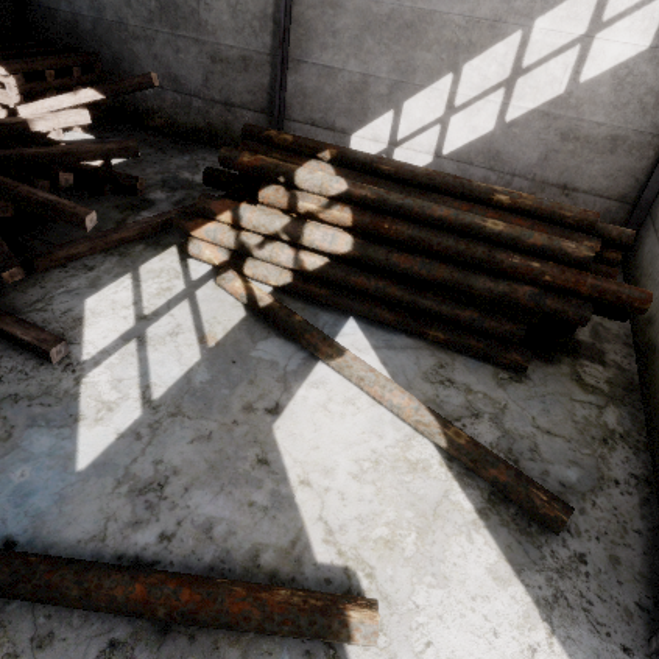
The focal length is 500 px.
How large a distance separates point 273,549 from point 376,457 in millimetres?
1494

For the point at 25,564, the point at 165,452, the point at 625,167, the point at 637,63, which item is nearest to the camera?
the point at 25,564

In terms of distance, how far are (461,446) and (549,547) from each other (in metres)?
1.20

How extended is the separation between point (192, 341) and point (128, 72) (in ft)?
31.4

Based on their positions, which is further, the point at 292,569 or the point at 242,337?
the point at 242,337

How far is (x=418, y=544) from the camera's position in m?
4.83

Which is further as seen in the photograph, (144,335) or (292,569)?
(144,335)

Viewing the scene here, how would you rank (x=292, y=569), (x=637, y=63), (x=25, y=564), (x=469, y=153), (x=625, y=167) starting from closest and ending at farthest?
(x=25, y=564)
(x=292, y=569)
(x=637, y=63)
(x=625, y=167)
(x=469, y=153)

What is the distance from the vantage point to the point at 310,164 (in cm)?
753

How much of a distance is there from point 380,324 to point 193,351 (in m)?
2.73

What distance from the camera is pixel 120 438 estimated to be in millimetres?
5335

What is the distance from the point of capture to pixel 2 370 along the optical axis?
5.87m

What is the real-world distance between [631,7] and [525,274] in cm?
545

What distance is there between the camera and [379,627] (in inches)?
167

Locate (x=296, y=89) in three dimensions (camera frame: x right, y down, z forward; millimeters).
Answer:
(-747, -5475, 10954)

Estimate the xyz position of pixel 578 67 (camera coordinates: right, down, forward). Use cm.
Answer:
(451, -475, 870)

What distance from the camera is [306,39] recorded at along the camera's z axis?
405 inches

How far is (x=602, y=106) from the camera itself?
29.2 feet

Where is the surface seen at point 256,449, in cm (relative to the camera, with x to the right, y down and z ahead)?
(-79, 126, 544)

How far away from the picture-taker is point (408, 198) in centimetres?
690

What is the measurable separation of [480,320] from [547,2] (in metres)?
6.05

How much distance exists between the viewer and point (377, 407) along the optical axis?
20.2 ft

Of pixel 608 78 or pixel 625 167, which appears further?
pixel 625 167
